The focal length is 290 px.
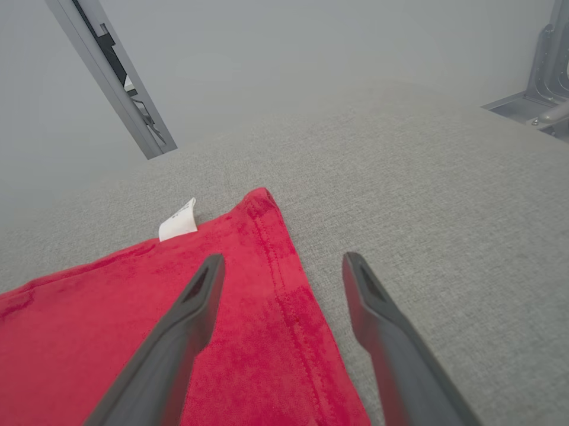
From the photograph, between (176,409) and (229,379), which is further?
(229,379)

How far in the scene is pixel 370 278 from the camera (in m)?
0.086

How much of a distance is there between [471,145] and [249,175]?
16.7 cm

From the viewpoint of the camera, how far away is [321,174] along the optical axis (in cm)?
21.9

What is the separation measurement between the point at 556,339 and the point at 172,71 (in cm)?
64.3

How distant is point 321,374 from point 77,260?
0.193m

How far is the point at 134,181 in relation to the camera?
29.8 centimetres

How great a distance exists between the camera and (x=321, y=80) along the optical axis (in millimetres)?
642

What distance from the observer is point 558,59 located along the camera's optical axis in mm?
726

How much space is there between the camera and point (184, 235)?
0.608 feet

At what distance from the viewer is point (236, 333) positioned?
0.128 meters

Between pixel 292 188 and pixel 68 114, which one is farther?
pixel 68 114

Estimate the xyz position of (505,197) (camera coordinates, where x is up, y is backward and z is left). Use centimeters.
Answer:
(0.9, -16.8, -12.7)

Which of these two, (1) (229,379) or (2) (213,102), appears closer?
(1) (229,379)

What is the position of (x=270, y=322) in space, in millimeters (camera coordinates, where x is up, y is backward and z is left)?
(-50, -129, 6)

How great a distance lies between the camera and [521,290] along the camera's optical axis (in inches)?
4.92

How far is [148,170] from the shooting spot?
0.315m

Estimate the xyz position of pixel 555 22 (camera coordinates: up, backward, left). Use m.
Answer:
(0.449, -0.688, -0.637)

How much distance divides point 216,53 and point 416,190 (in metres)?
0.524

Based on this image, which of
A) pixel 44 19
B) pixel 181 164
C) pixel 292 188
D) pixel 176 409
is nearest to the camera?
pixel 176 409

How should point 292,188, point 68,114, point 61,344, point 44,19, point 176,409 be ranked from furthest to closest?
point 68,114
point 44,19
point 292,188
point 61,344
point 176,409

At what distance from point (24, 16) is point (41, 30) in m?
0.028

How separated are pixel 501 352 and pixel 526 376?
0.034 ft
